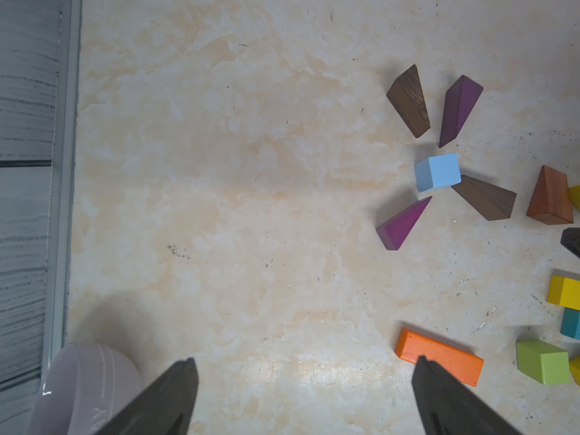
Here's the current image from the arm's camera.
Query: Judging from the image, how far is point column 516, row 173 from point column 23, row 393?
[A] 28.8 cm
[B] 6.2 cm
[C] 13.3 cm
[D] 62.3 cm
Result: D
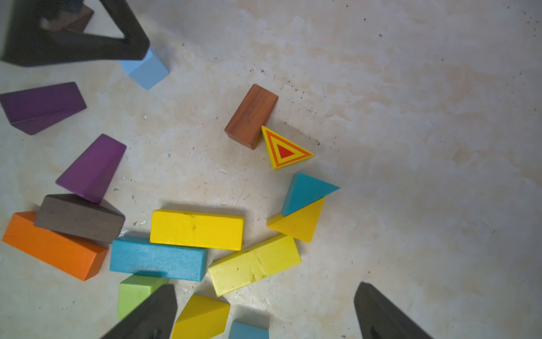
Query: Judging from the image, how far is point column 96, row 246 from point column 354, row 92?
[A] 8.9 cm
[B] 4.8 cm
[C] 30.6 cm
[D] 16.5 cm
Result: C
